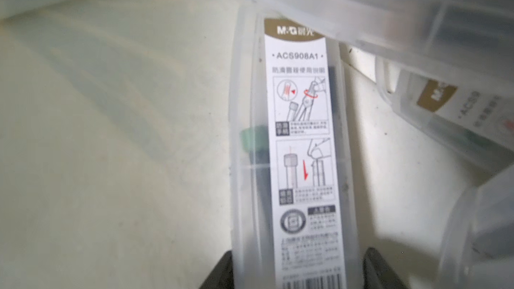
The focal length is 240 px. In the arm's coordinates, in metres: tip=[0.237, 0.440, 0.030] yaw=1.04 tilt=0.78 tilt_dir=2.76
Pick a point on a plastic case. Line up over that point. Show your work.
Plastic case: at (297, 158)
Where the gripper would land: (295, 258)
Gap right in the picture ≈ 0.001 m
Gap up in the picture ≈ 0.035 m
Picture right, in the arm's axes = (cos(yaw), sin(yaw)) = (cos(1.04), sin(1.04)) = (0.506, 0.862)
Picture up, in the arm's axes = (-sin(yaw), cos(yaw)) = (-0.862, 0.506)
Move = gap right × picture right + gap up × picture up = 0.001 × (0.506, 0.862) + 0.035 × (-0.862, 0.506) = (-0.030, 0.019) m
New position = tip + move = (0.237, 0.440) + (-0.030, 0.019) = (0.207, 0.459) m
Length of the move = √((-0.030)² + 0.019²) = 0.036 m
Already lined up (within 0.02 m)? 0.036 ≥ 0.02, so no
